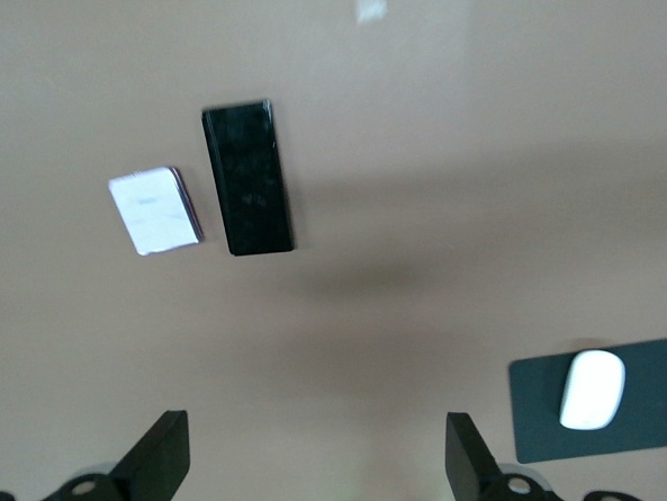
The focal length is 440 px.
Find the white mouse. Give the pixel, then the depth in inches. (592, 390), 19.5 inches
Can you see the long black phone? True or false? true
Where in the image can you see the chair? no chair in this image
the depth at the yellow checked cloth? yellow checked cloth not found
